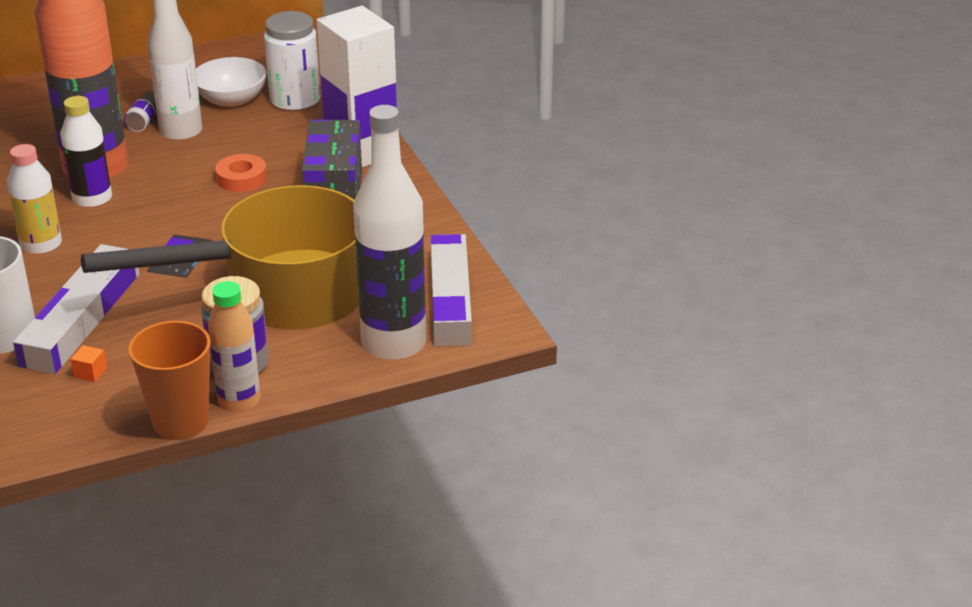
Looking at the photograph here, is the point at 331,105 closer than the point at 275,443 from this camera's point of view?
Yes

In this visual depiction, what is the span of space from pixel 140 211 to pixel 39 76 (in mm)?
431

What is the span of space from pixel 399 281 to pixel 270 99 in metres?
0.641

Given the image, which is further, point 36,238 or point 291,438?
point 291,438

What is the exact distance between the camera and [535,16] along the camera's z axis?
4.079 meters

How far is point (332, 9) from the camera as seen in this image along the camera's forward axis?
4.111m

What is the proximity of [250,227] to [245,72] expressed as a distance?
0.471 metres

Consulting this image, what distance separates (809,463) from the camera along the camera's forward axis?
2.704 metres

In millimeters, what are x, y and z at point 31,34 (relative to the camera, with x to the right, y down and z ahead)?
(-670, -397, 2378)

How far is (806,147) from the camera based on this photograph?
11.641 feet

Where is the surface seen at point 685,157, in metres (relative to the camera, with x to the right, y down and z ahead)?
(0.434, -0.318, 3.514)

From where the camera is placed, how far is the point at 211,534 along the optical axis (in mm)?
2567

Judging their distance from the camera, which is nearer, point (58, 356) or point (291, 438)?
point (58, 356)

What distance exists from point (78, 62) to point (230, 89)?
0.335 metres

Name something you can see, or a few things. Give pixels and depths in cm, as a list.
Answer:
- bottle (389, 248): 175.7 cm
- pot (278, 238): 200.4 cm

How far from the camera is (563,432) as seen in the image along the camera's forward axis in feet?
9.080

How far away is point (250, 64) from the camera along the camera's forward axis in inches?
92.95

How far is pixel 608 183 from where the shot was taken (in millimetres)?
3425
